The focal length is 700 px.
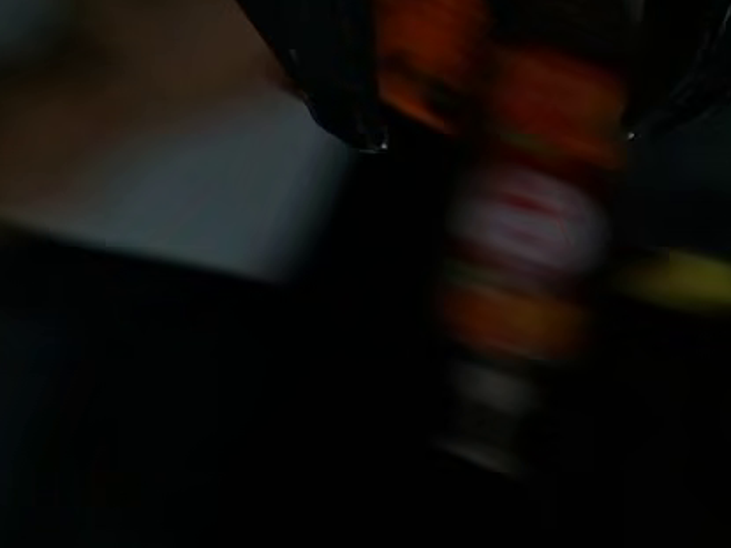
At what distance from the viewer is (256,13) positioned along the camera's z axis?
0.259 feet

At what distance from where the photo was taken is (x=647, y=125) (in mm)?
98

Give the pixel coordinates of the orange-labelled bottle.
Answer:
[522,236]

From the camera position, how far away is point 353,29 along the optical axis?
8.2cm

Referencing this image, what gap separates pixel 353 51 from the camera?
0.282 feet

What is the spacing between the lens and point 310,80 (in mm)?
90

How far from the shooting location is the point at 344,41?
83mm

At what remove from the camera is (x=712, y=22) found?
7.2 centimetres
